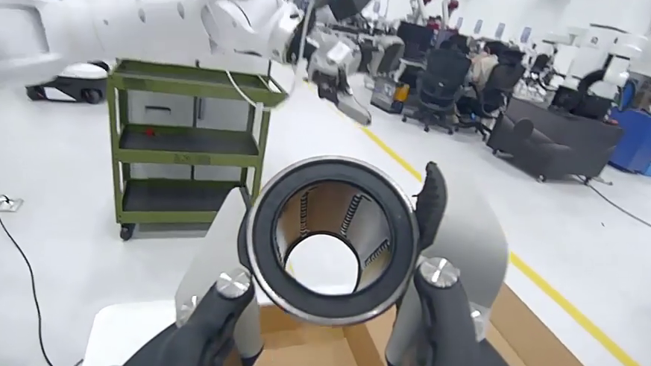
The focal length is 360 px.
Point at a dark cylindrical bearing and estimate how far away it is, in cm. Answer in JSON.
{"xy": [347, 199], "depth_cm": 11.3}
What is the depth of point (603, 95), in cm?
309.5
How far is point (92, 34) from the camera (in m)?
0.45
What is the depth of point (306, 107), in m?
4.00
